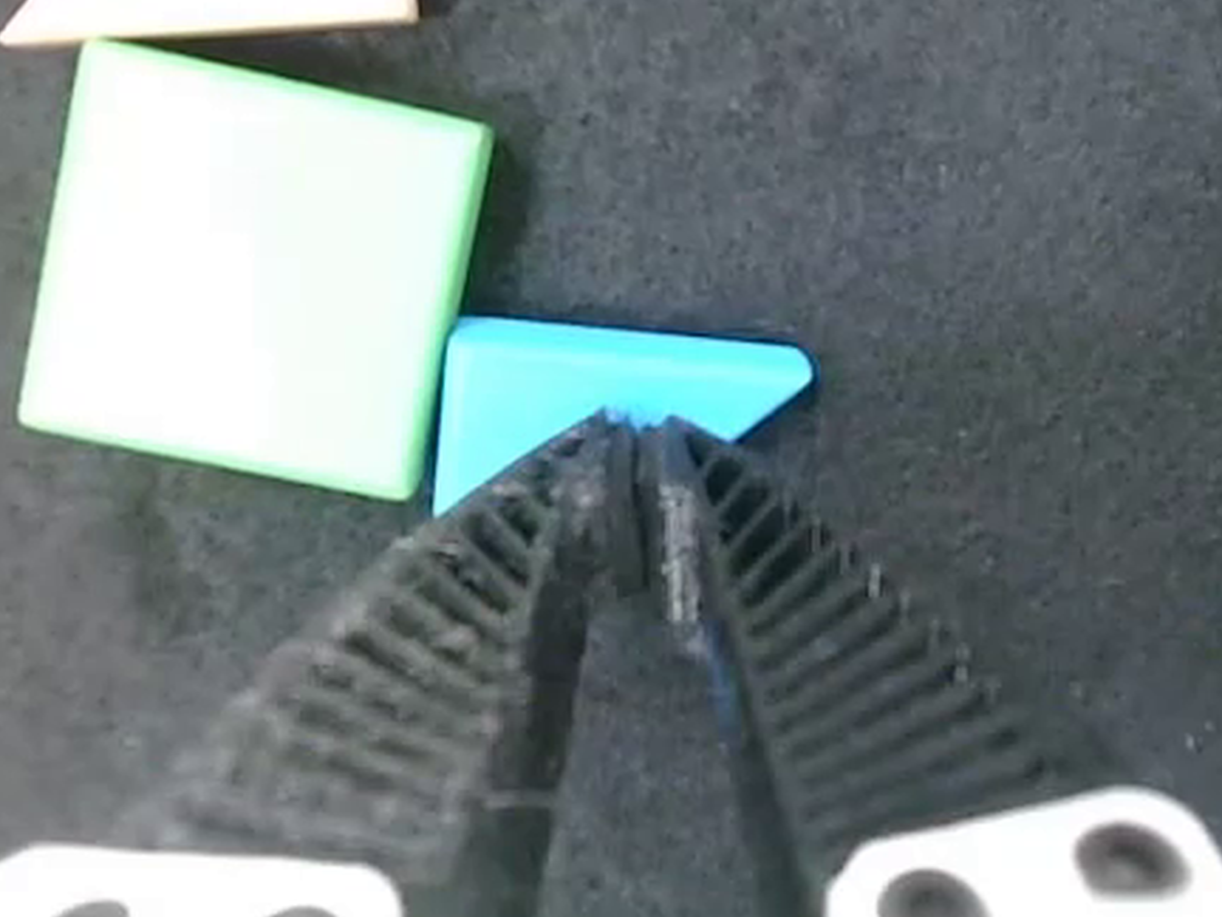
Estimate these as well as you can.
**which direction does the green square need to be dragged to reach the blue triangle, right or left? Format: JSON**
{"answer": "right"}

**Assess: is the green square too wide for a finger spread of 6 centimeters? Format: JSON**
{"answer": false}

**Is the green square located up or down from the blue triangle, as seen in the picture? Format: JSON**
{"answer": "up"}

